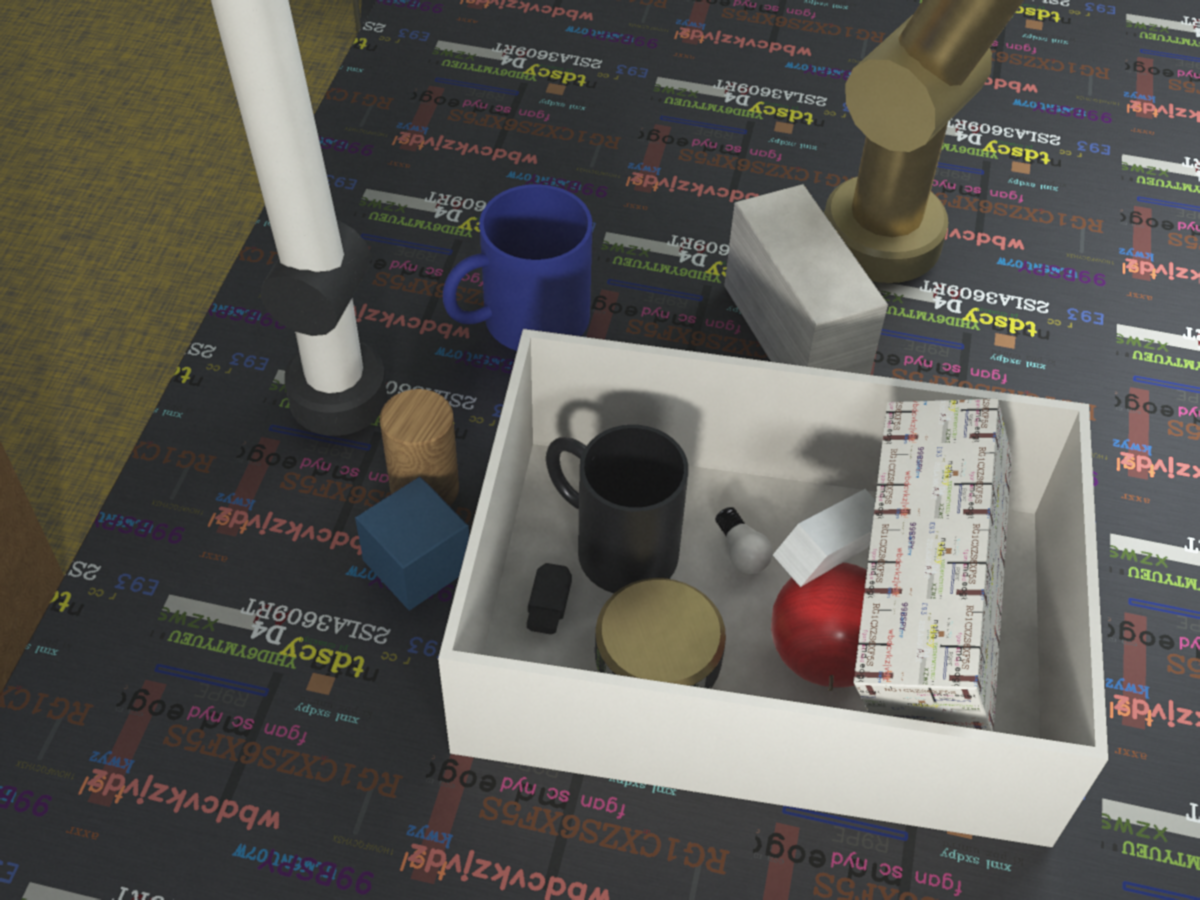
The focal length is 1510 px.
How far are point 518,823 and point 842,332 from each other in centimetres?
41.9

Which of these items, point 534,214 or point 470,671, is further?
point 534,214

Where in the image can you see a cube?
(413, 542)

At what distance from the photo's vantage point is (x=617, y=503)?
41.88 inches

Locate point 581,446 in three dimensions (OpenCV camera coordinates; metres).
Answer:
(-0.012, -0.002, 1.003)

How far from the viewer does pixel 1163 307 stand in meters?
1.22

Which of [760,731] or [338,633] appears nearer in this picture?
[760,731]

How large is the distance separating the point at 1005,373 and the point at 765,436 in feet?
0.75

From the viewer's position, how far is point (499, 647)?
3.306 ft

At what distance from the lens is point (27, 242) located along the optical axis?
2.54 m

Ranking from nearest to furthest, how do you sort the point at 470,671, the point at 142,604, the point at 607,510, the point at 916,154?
the point at 470,671 → the point at 607,510 → the point at 142,604 → the point at 916,154

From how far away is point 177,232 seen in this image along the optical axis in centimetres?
256.7

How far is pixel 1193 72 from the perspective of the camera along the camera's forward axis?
1.41 m

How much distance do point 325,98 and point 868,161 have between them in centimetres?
49.9

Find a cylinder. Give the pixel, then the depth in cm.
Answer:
[420,442], 101.0 cm

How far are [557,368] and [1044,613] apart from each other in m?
0.37

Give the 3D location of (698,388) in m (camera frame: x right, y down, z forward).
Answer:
(0.068, -0.042, 1.036)

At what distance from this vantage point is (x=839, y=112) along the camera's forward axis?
135.8cm

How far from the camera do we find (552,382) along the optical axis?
41.55 inches
